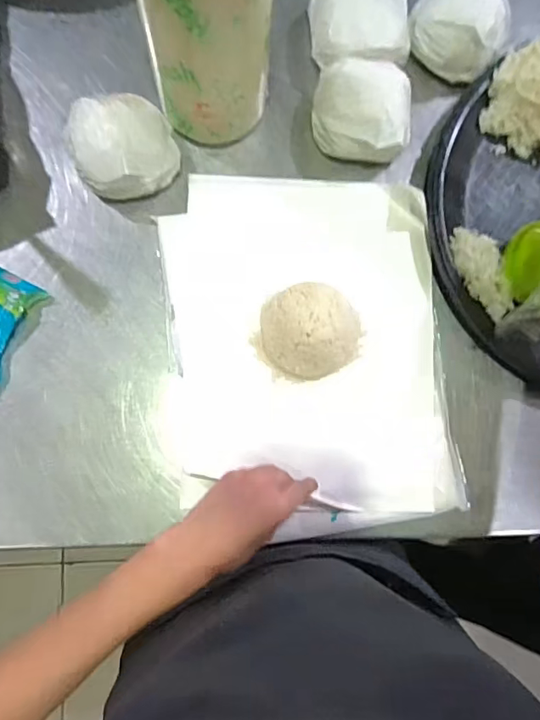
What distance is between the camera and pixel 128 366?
47.9 cm

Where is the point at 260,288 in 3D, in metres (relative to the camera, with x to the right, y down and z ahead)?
(-0.009, -0.064, 0.491)

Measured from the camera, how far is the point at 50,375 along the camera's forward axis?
1.580ft

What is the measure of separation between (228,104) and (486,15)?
237 millimetres

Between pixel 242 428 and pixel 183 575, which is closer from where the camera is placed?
pixel 183 575

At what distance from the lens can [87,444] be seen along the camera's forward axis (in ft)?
1.57

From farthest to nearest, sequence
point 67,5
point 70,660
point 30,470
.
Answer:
1. point 67,5
2. point 30,470
3. point 70,660

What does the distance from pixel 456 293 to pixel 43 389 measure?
1.269 feet

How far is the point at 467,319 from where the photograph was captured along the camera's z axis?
49.6cm

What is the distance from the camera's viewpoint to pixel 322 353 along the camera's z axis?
1.428 feet

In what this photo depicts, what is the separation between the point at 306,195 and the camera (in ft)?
1.66

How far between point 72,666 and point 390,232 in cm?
44.1

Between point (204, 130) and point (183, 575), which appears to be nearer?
point (183, 575)

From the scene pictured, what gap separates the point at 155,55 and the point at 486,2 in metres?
0.29

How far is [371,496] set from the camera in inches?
18.43

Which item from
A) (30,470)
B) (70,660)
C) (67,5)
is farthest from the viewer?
(67,5)

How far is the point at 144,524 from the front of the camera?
0.46 metres

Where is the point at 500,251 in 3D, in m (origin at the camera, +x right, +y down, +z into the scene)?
(0.216, -0.100, 0.502)

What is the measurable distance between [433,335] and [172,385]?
0.24 m

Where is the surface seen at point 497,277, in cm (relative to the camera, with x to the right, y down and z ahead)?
(21.2, -7.6, 49.4)

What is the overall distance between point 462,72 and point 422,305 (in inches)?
8.75

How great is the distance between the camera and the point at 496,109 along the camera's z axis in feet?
1.70

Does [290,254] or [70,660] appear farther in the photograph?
[290,254]
